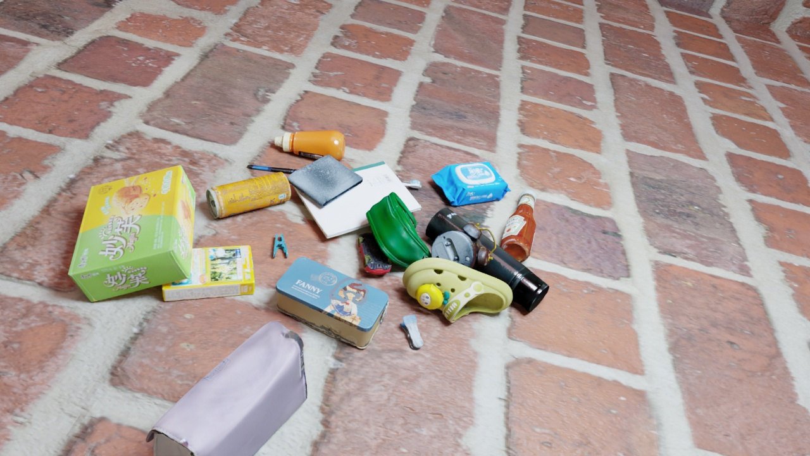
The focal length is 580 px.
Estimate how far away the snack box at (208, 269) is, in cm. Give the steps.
Opposite edges: (161, 287), (254, 279)
Real size across the view ≈ 15.2 cm
Apparent size = √((254 − 161)² + (287 − 279)²) = 93 px
Distance = focal length × real size ÷ apparent size = 580 × 15.2 ÷ 93 = 94.8 cm
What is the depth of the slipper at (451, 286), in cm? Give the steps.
Opposite edges: (405, 268), (506, 308)
Real size across the view ≈ 18.2 cm
Apparent size = √((506 − 405)² + (308 − 268)²) = 109 px
Distance = focal length × real size ÷ apparent size = 580 × 18.2 ÷ 109 = 96.8 cm
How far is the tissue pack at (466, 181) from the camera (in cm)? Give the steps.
Opposite edges: (432, 175), (509, 190)
Real size across the view ≈ 16.9 cm
Apparent size = √((509 − 432)² + (190 − 175)²) = 78 px
Distance = focal length × real size ÷ apparent size = 580 × 16.9 ÷ 78 = 125.7 cm
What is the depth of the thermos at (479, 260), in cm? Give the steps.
Opposite edges: (428, 223), (541, 300)
Real size across the view ≈ 25.3 cm
Apparent size = √((541 − 428)² + (300 − 223)²) = 137 px
Distance = focal length × real size ÷ apparent size = 580 × 25.3 ÷ 137 = 107.1 cm
